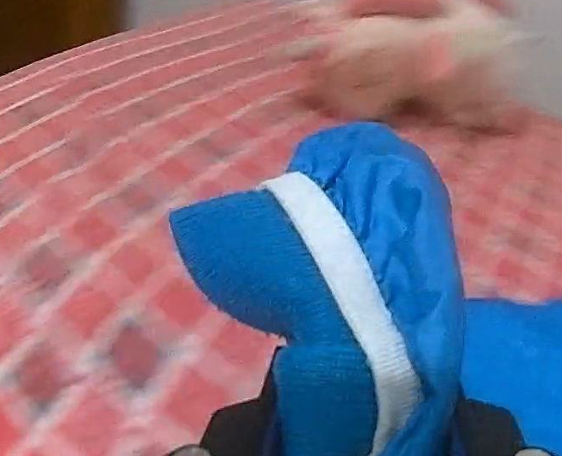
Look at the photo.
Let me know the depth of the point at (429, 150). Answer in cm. Depth: 60.0 cm.
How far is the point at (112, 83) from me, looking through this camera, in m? Estimated at 0.603 m.
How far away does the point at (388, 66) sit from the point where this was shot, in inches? Maybe 20.4 in.
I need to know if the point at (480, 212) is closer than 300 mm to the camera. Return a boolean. false
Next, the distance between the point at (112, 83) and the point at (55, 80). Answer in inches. Approximately 3.0 in.
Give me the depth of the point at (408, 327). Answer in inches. The depth is 3.7 in.
